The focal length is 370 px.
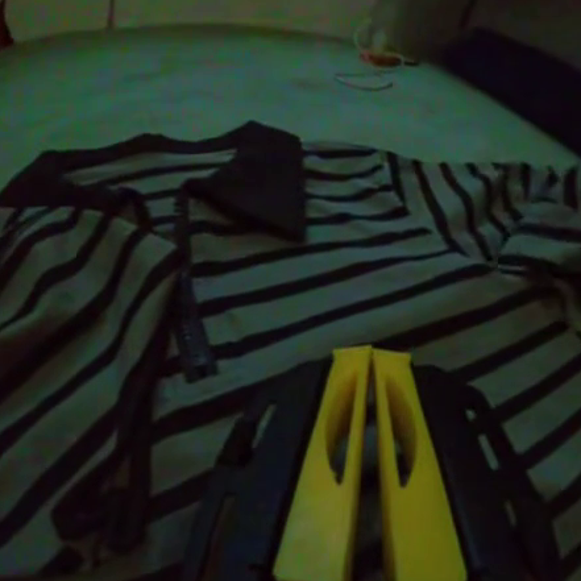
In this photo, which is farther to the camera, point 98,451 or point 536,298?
point 536,298

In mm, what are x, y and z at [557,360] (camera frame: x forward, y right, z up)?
(327, 289, -65)

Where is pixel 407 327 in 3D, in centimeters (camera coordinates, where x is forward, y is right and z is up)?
(32.9, 10.7, -3.2)

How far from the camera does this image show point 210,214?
42.8cm

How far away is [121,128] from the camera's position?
0.65 m

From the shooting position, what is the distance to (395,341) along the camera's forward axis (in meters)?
0.32

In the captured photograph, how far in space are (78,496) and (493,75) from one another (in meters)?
2.01

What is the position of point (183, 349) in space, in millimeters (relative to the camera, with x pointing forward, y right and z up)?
(310, -91, -46)

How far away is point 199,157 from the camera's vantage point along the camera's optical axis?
1.691 ft

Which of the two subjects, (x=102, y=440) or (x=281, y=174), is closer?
(x=102, y=440)

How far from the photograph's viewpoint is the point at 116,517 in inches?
8.31

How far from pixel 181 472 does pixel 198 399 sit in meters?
0.06

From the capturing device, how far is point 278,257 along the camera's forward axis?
394 mm

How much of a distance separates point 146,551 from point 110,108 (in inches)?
31.93

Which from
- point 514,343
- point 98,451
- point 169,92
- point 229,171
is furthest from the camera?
point 169,92

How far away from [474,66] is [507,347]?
5.941 ft

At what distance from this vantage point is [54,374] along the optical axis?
0.28 metres

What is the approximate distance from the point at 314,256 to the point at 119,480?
279 mm

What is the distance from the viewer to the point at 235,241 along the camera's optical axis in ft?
1.33

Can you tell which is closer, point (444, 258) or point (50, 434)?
point (50, 434)

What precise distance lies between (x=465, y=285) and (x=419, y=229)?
126 millimetres

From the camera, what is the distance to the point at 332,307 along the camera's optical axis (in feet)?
1.14

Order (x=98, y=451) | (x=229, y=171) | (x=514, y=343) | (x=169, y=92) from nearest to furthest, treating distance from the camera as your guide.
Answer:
1. (x=98, y=451)
2. (x=514, y=343)
3. (x=229, y=171)
4. (x=169, y=92)
